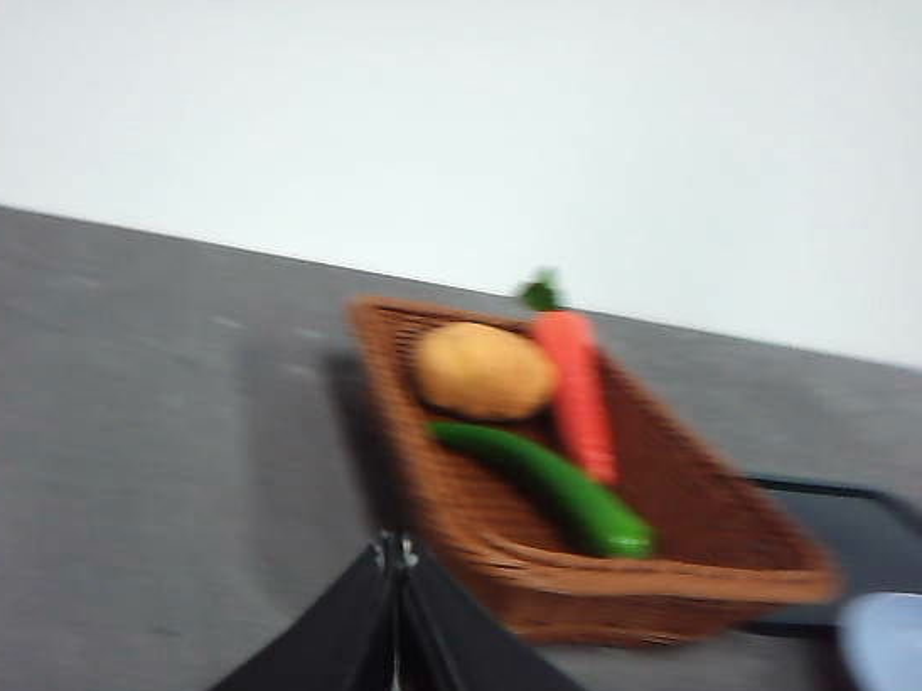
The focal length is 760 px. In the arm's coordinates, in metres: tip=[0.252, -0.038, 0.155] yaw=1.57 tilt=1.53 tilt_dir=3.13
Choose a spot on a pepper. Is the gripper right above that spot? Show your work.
Pepper: pixel (546, 484)
Spot straight below the gripper: below the picture
Offset right in the picture ≈ 0.110 m
Offset up in the picture ≈ 0.253 m
Picture right, in the arm's axes = (cos(yaw), sin(yaw)) = (cos(1.57), sin(1.57)) = (0.001, 1.000)
Picture up, in the arm's axes = (-sin(yaw), cos(yaw)) = (-1.000, 0.001)
Move = offset right × picture right + offset up × picture up = 0.110 × (0.001, 1.000) + 0.253 × (-1.000, 0.001) = (-0.253, 0.110) m
Goal = tip + move = (0.252, -0.038) + (-0.253, 0.110) = (-0.001, 0.072) m
Length of the move = √((-0.253)² + 0.110²) = 0.276 m
Lined up (within 0.02 m)? 0.276 ≥ 0.02, so no
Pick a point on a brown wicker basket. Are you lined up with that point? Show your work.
Brown wicker basket: pixel (718, 582)
Spot straight below the gripper: below the picture
Offset right in the picture ≈ 0.156 m
Offset up in the picture ≈ 0.151 m
Picture right, in the arm's axes = (cos(yaw), sin(yaw)) = (cos(1.57), sin(1.57)) = (0.001, 1.000)
Picture up, in the arm's axes = (-sin(yaw), cos(yaw)) = (-1.000, 0.001)
Move = offset right × picture right + offset up × picture up = 0.156 × (0.001, 1.000) + 0.151 × (-1.000, 0.001) = (-0.151, 0.156) m
Goal = tip + move = (0.252, -0.038) + (-0.151, 0.156) = (0.101, 0.118) m
Length of the move = √((-0.151)² + 0.156²) = 0.217 m
Lined up (within 0.02 m)? 0.217 ≥ 0.02, so no
